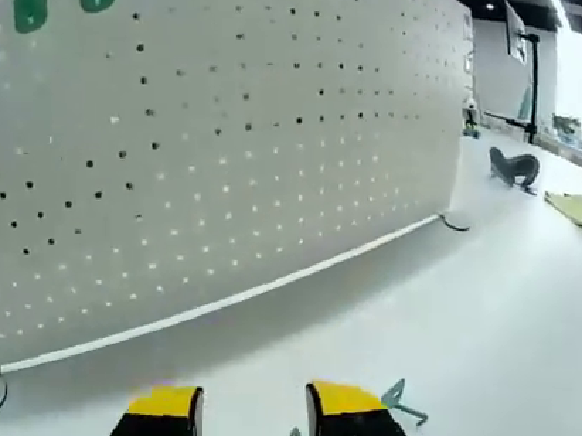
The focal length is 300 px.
> Along the viewing direction, how far away is the white pegboard located at x=214, y=140?
Around 9.0 inches.
> So how far is the surface at x=47, y=180 from the white pegboard located at x=214, y=140?
Around 5.3 inches.
> How far from the surface at x=186, y=357 is the surface at x=493, y=258?
Around 16.9 inches.
> Which of the surface at x=377, y=234 and the surface at x=47, y=180 is at the greater distance from the camera?
The surface at x=377, y=234.
